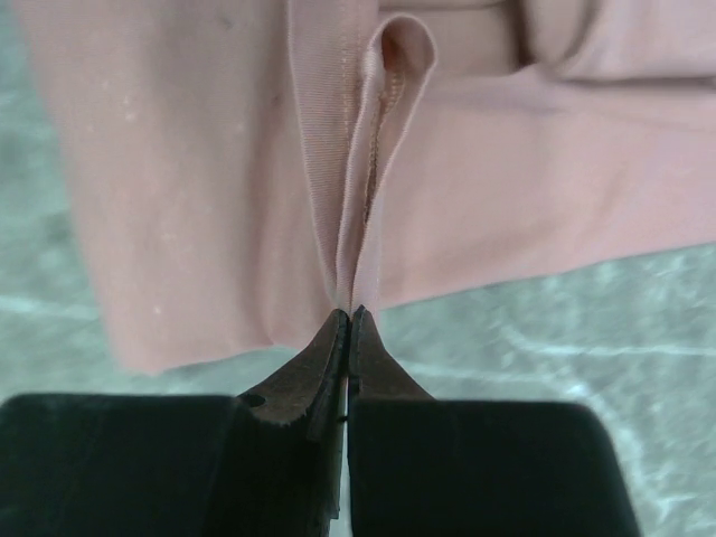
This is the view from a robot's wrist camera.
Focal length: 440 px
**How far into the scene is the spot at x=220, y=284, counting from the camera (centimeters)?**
19.5 centimetres.

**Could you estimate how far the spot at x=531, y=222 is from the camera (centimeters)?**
23.3 centimetres.

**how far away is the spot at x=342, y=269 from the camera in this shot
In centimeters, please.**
13.5 centimetres.

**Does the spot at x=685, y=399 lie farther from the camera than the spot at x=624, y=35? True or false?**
True.

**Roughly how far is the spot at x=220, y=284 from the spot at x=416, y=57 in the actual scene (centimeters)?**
12.3 centimetres.

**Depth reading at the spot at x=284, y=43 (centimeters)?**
16.9 centimetres.

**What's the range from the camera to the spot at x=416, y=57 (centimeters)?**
13.8 centimetres.

